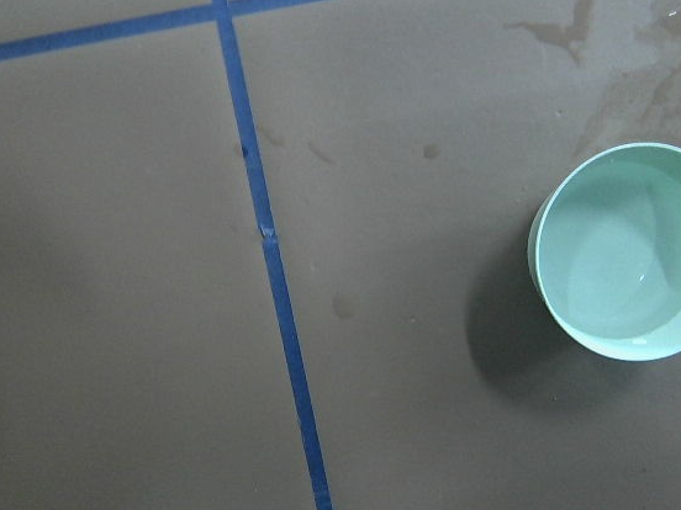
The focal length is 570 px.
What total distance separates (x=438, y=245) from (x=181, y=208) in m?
0.155

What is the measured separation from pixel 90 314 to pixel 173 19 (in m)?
0.180

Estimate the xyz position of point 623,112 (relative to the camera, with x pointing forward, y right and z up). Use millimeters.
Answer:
(346, 172, 87)

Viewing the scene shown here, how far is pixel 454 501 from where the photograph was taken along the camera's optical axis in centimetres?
35.4

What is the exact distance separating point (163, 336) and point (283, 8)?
207 millimetres

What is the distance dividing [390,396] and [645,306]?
0.163 metres

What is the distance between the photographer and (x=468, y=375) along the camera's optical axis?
0.351 metres

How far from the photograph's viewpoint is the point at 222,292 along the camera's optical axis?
345mm

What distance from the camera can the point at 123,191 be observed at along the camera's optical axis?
34.0 cm

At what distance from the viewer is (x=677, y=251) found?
1.107 ft

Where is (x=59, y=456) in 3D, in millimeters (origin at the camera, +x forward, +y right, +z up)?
(346, -168, -121)

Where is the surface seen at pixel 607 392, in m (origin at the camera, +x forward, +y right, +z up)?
(0.354, 0.166, -0.086)

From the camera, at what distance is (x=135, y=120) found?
33.8cm

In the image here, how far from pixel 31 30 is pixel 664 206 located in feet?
1.257

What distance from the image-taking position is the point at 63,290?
1.122 ft

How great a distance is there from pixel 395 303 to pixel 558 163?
0.429 feet

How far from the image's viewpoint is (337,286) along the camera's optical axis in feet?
1.139

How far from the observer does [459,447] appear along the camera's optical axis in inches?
13.90
